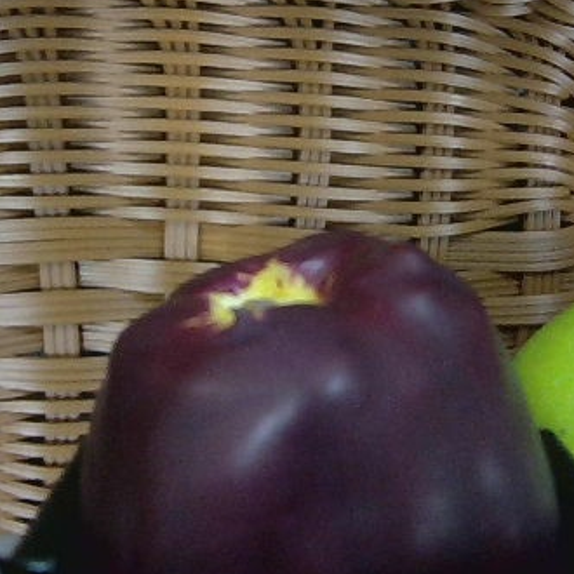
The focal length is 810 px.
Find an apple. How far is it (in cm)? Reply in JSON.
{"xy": [312, 423], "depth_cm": 11.4}
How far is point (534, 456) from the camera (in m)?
0.125
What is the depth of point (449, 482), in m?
0.114
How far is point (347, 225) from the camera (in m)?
0.217
